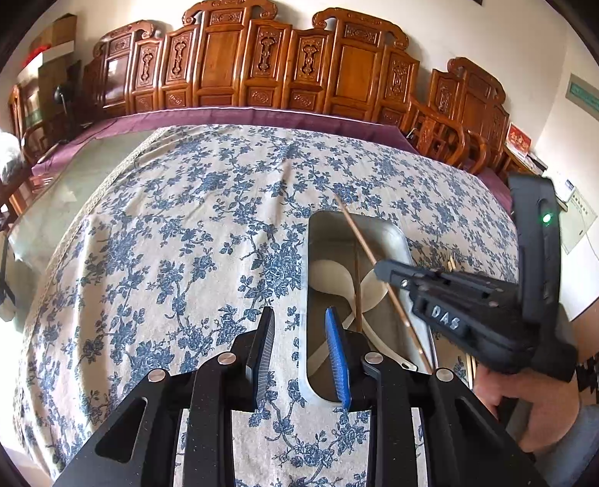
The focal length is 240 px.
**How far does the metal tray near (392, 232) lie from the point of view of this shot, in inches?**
From the lens, the metal tray near (392, 232) is about 11.3 in away.

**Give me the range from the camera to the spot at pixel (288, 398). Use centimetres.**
Relative to the camera, the spot at pixel (288, 398) sits at a depth of 18.2 cm.

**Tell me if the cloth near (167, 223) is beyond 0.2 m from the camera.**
Yes

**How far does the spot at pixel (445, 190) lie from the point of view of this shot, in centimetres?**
The spot at pixel (445, 190) has a depth from the camera of 50.5 cm.

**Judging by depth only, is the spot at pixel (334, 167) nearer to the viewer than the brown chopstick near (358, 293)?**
No

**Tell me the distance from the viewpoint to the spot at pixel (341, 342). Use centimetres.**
The spot at pixel (341, 342) lies at roughly 9.3 cm from the camera.

